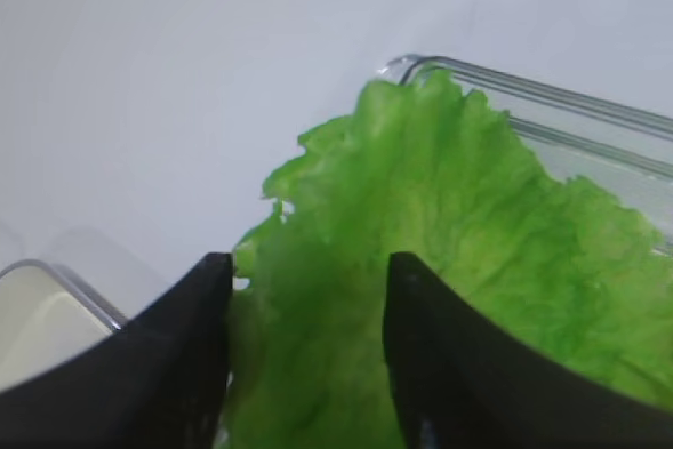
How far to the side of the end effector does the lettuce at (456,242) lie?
right: 4.0 centimetres

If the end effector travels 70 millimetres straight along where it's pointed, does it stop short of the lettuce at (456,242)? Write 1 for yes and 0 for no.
0

